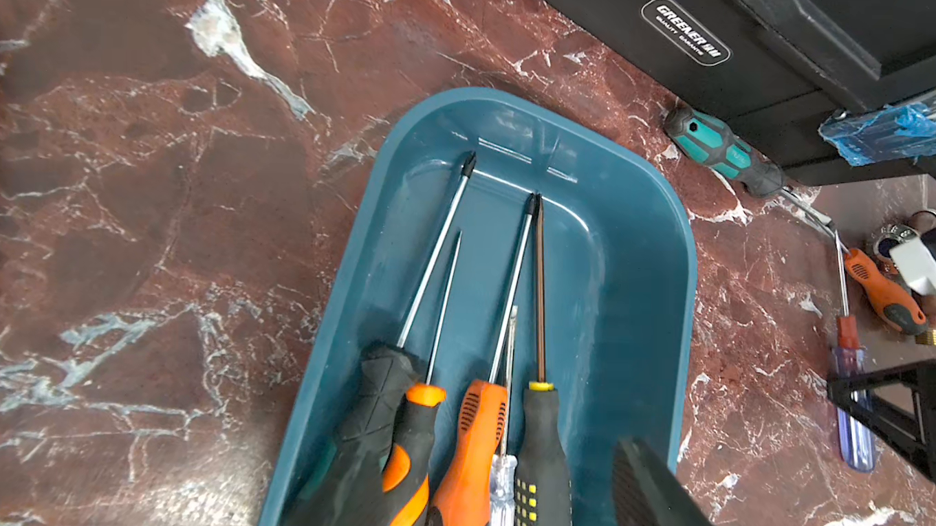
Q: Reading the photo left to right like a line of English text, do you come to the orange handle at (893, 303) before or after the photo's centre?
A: After
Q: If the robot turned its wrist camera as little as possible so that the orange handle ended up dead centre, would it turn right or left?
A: Right
